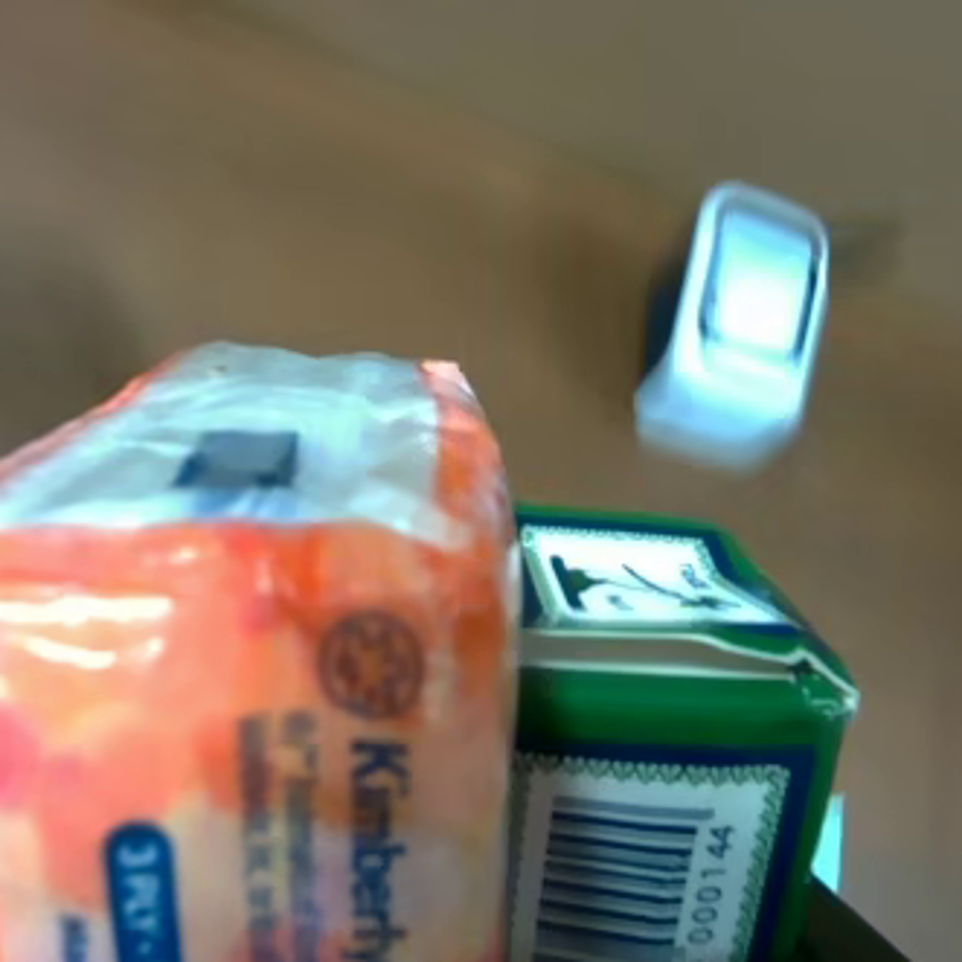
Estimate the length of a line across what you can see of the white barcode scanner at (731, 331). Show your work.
Actual size ≈ 16.6 cm
Edges: (702, 461), (764, 192)
Size in the image = √((764 − 702)² + (461 − 192)²) = 276 px
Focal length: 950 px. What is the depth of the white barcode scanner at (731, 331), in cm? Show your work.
Depth = focal length × actual size / size in the image = 950 × 16.6 / 276 = 57.1 cm
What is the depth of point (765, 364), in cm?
54.4
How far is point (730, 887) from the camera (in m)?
0.066
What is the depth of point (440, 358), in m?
0.554
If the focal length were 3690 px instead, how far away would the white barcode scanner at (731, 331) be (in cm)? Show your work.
Depth = focal length × actual size / size in the image = 3690 × 16.6 / 276 = 221.9 cm
